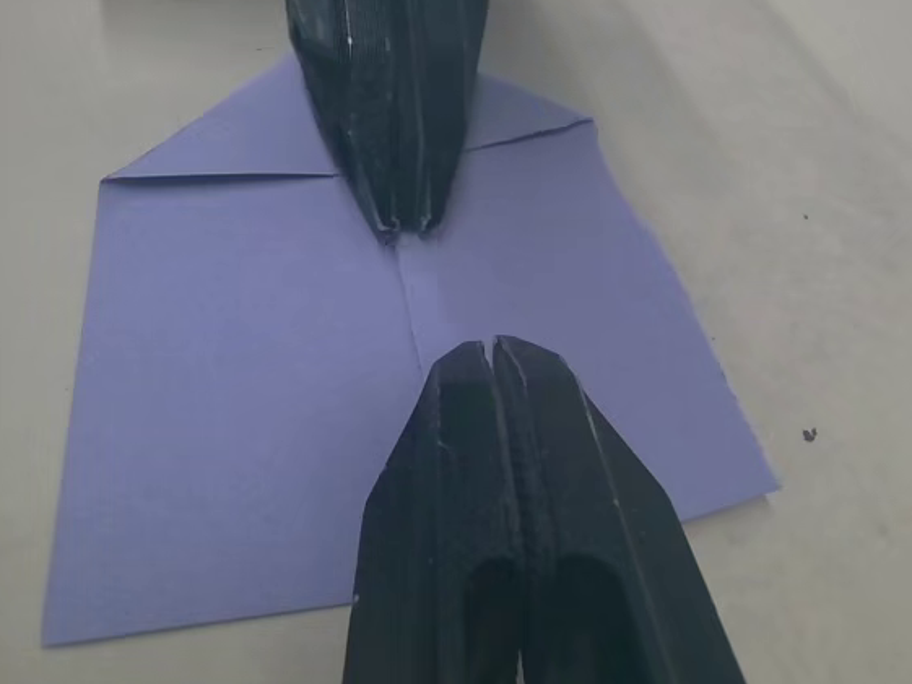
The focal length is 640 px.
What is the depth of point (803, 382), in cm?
11.4
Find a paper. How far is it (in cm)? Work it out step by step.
Position in the image: (259, 345)
Edges: (75, 391), (655, 246)
Size in pixels = sqrt((655 - 75)^2 + (391 - 246)^2) = 598 px
Real size ≈ 10.2 cm
Distance = focal length * real size / size in pixels = 640 * 10.2 / 598 = 10.9 cm
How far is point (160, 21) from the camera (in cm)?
12.8
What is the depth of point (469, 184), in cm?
12.1
